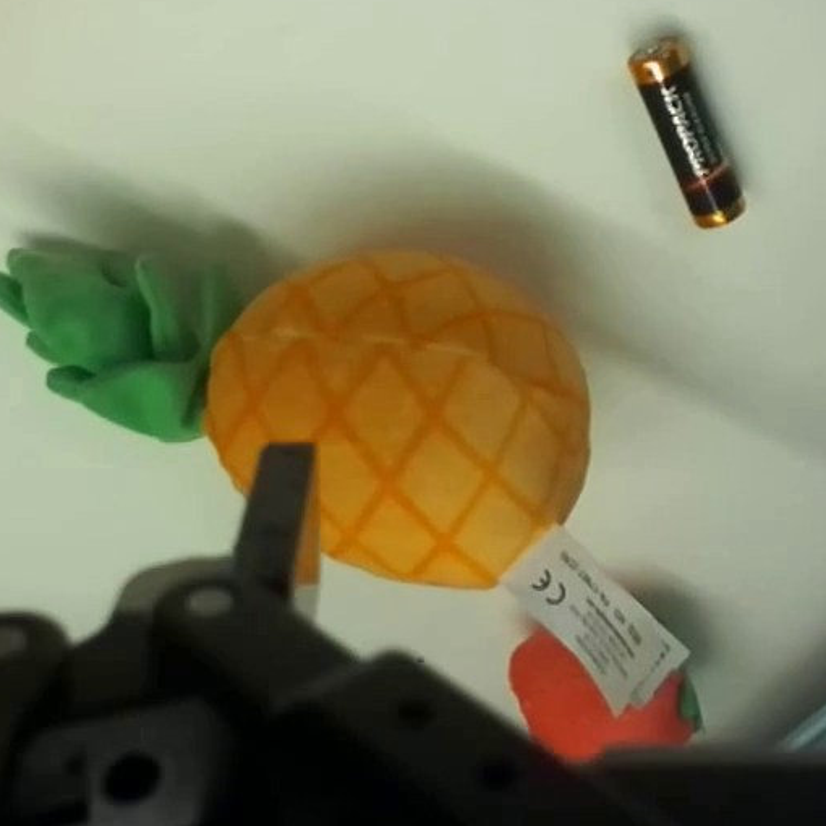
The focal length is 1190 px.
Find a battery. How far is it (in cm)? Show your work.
Position in the image: (689, 130)
Edges: (650, 38), (729, 223)
Size in the image = √((729 - 650)² + (223 - 38)²) = 201 px
Real size ≈ 5.1 cm
Distance = focal length · real size / size in the image = 1190 · 5.1 / 201 = 30.2 cm
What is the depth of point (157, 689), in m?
0.11
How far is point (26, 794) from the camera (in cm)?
9.5
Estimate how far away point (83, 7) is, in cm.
31.3
